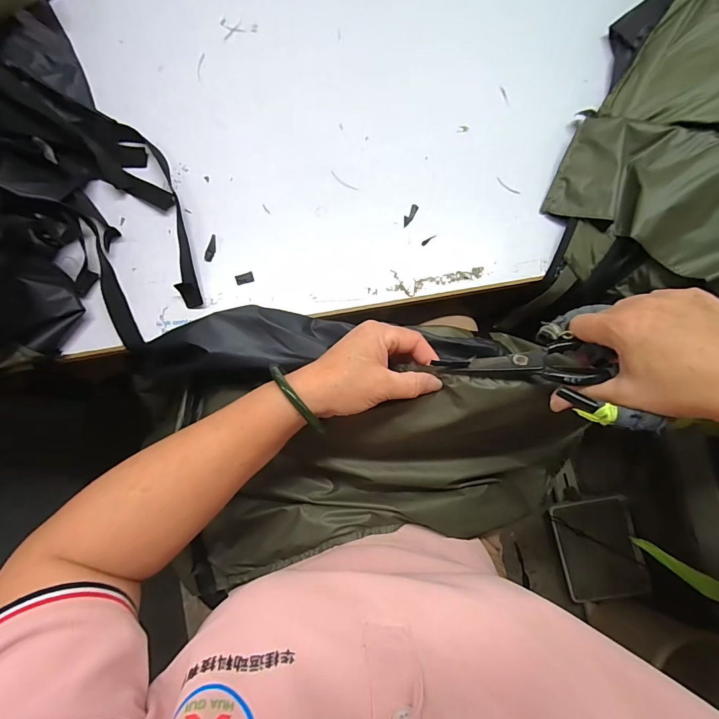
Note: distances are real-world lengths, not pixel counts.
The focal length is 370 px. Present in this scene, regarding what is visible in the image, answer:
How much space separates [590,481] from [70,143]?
152.0 cm

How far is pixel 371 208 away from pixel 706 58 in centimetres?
38.4

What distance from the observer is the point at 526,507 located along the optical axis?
449 millimetres

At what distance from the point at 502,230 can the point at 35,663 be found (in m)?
0.518

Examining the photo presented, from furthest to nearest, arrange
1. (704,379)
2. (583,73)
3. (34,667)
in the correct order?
(583,73), (704,379), (34,667)

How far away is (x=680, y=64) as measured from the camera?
0.404 m

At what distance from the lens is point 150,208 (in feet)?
1.355

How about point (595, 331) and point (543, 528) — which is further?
point (543, 528)

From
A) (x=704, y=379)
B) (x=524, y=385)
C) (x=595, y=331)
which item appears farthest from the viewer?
(x=524, y=385)

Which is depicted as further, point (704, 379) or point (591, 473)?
point (591, 473)

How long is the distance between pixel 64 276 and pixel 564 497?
1.262 meters

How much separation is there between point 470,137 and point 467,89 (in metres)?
0.064

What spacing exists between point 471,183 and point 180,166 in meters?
0.340

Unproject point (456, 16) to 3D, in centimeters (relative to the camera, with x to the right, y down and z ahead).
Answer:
(12.5, -44.5, 48.3)

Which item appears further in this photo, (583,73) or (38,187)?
(583,73)

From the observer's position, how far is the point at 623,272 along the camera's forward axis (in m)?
0.431

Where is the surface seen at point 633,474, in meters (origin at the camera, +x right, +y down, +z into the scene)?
(0.832, 0.349, 1.128)

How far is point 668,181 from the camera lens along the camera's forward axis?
15.38 inches

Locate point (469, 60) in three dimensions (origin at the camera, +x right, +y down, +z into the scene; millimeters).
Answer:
(137, -375, 465)

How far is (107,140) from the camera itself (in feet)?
1.333

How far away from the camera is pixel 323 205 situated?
432 millimetres

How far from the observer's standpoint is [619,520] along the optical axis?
99.0 centimetres

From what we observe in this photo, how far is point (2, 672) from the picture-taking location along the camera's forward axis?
179 millimetres
